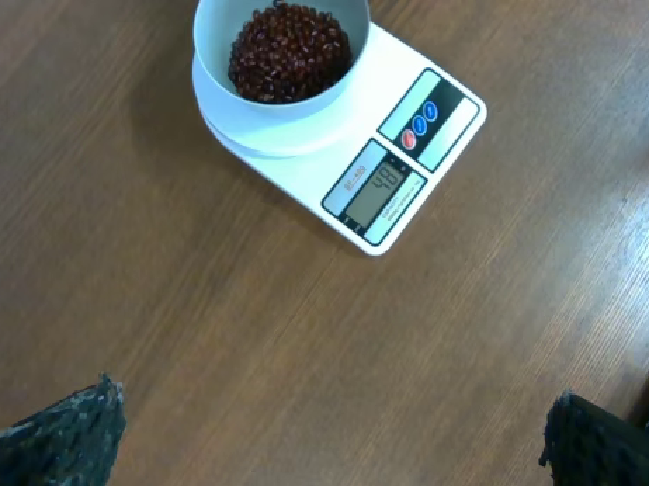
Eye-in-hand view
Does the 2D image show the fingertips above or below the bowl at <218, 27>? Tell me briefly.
In the 2D image, the fingertips are below the bowl at <218, 27>.
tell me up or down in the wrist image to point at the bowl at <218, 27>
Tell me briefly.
Nudge it up.
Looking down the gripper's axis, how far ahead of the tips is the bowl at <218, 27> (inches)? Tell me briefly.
Approximately 11.8 inches.
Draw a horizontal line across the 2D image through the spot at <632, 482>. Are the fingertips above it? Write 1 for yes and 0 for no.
1.
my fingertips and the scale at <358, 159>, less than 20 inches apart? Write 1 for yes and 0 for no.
1
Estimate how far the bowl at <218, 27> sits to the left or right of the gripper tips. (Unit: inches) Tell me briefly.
Close to 3.6 inches to the left.
